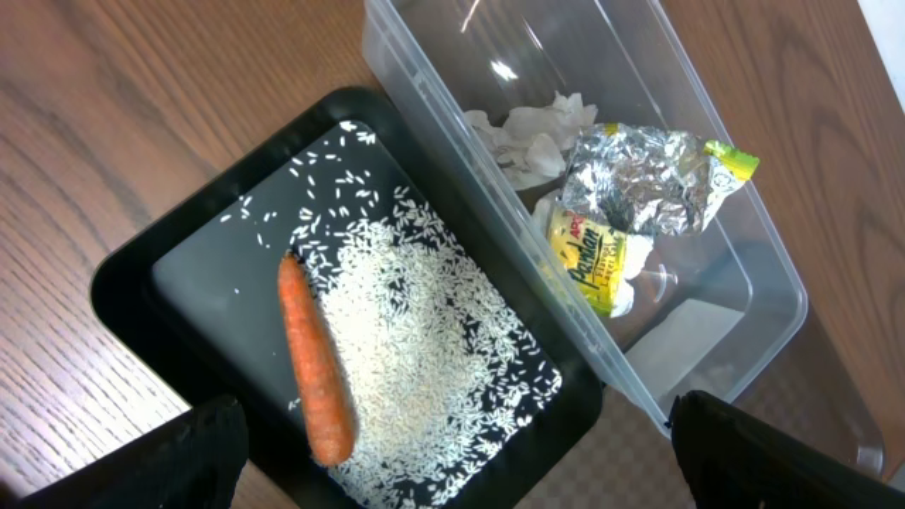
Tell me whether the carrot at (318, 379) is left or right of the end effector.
The answer is left.
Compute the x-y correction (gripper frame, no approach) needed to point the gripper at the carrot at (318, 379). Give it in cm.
To center the carrot at (318, 379) on the tool axis, the gripper moves 8.1 cm to the left and 11.4 cm down.
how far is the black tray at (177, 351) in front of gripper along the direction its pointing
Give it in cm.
Roughly 14.4 cm ahead of the tips.
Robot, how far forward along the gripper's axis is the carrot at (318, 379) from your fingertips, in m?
Estimated 0.141 m.
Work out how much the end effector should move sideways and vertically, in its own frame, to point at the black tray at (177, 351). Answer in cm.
You'd move 16.3 cm to the left and 9.6 cm down.
